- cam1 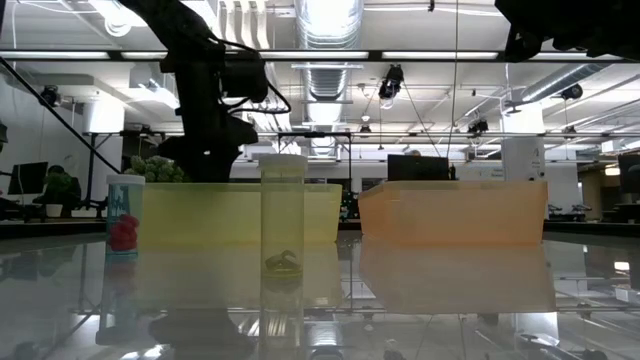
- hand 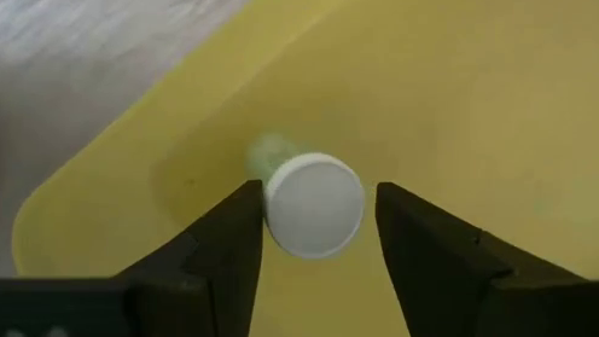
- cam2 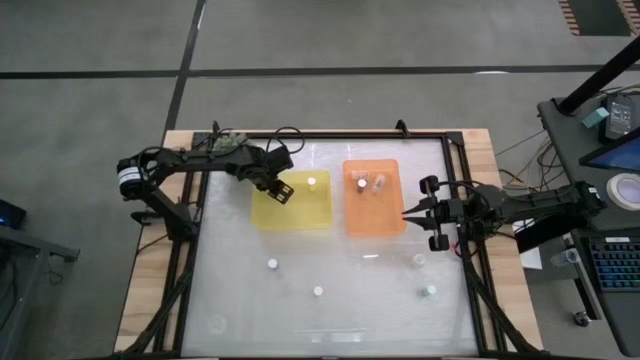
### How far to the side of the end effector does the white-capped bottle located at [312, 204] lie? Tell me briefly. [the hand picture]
3 mm left, roughly.

